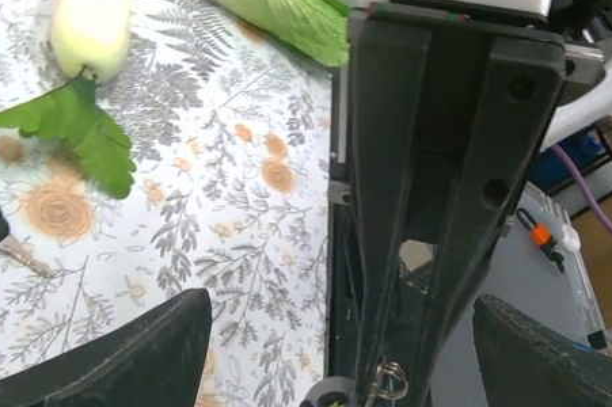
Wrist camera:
### Robot, how far forward along the gripper's axis is the white radish at pixel (x=91, y=10) from your fingertips?
approximately 0.319m

### From the wrist camera, does the white radish at pixel (x=91, y=10) show up left or right of the gripper?
left

